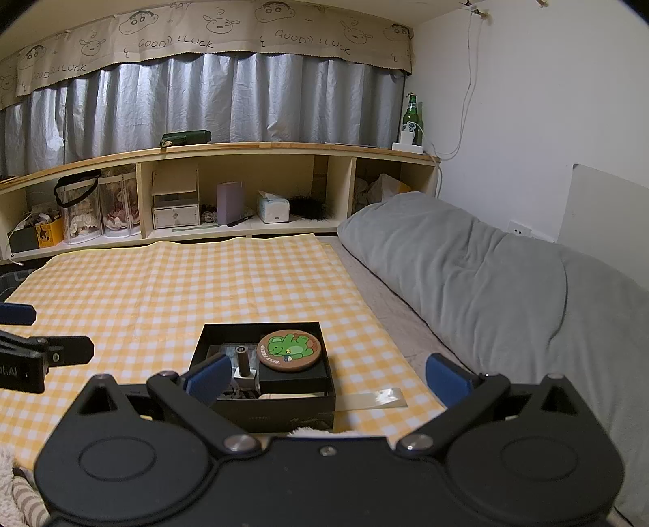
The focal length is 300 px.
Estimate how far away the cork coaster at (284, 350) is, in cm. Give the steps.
True size ≈ 9.8 cm
Edge pixels: (257, 350), (321, 350)
Size in pixels = 321 - 257 = 64 px
Depth = focal length · true size / size in pixels = 300 · 9.8 / 64 = 45.9 cm
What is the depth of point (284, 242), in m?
0.95
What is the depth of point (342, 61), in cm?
104.8
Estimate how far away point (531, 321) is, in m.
0.44
